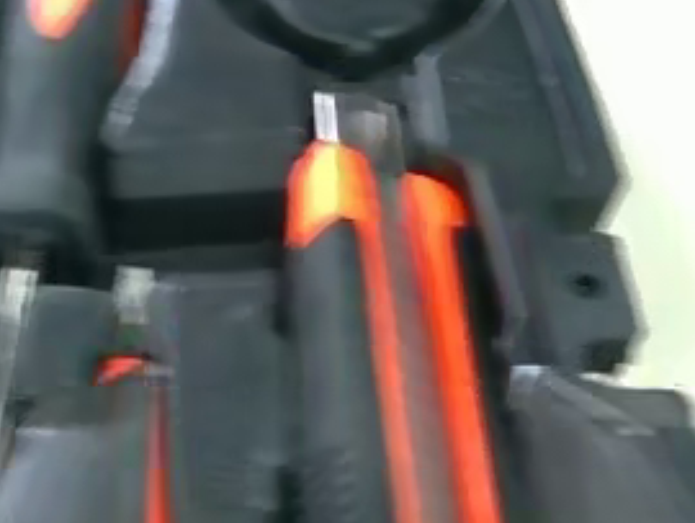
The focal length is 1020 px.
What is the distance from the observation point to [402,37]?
207 mm

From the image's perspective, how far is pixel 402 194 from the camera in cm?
16.8

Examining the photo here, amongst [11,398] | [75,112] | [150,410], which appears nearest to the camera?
[150,410]

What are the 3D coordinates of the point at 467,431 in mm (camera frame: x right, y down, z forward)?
(16, 24, 142)

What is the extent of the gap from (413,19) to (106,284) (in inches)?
3.30

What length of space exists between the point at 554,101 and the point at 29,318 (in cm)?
9.6

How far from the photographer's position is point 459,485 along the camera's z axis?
0.443ft

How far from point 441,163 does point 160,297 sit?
0.172 ft

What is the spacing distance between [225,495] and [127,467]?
63 millimetres

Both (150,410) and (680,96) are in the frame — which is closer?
(150,410)

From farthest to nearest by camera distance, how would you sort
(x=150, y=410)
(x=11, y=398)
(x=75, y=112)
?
(x=75, y=112) → (x=11, y=398) → (x=150, y=410)

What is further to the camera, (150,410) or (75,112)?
(75,112)

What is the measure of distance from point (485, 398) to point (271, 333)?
3.5 cm

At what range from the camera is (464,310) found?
0.510 ft

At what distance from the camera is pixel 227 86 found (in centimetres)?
19.0

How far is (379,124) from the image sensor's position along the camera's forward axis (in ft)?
0.599

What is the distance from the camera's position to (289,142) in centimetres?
18.4

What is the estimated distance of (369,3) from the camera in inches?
8.44

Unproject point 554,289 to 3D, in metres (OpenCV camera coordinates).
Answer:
(0.030, 0.004, 0.153)

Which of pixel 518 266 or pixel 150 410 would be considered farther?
pixel 518 266

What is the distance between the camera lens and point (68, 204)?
0.174 metres

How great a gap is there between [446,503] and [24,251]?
0.085 m

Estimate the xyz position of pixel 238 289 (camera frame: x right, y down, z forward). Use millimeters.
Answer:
(-18, 5, 163)
